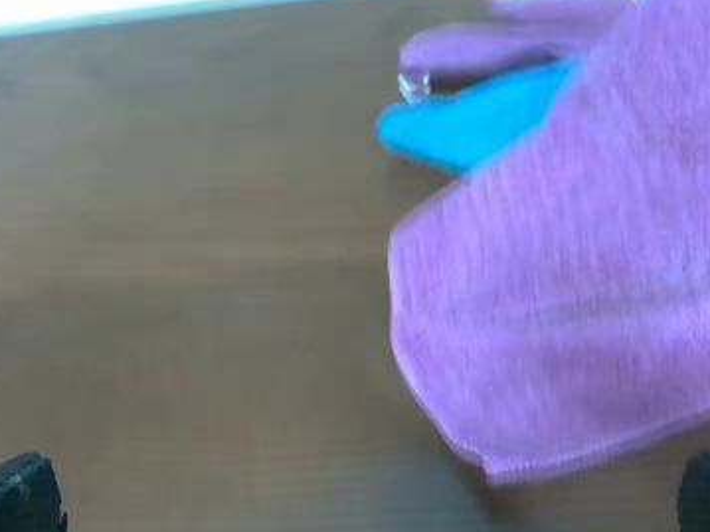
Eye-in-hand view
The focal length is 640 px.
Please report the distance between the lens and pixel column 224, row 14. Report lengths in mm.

566mm

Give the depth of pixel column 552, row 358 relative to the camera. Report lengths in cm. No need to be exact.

27cm

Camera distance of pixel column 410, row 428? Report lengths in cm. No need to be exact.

26cm

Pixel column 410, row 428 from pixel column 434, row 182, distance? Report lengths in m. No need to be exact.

0.16m

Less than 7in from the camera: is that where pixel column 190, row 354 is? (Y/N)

N

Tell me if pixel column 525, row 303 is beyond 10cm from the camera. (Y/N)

Y

